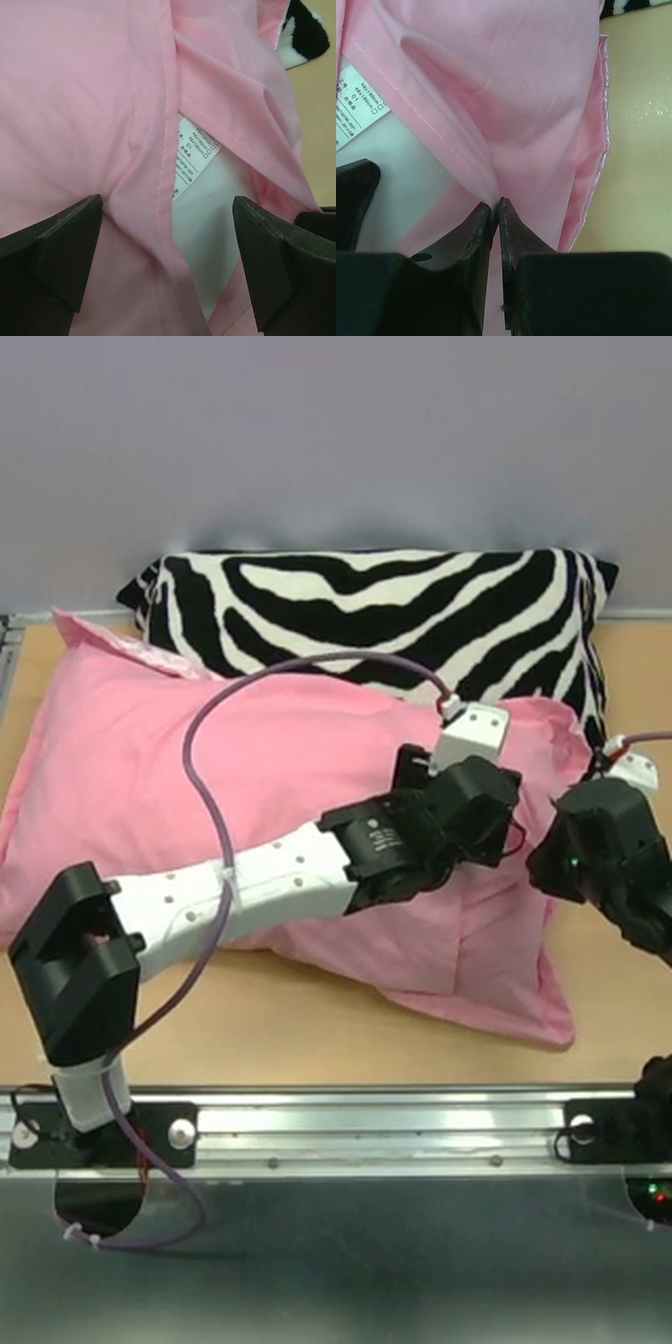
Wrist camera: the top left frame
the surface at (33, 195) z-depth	0.14 meters
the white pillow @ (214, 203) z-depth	0.16 meters
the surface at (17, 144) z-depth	0.14 meters
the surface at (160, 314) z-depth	0.14 meters
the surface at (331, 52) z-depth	0.35 meters
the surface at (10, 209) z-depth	0.14 meters
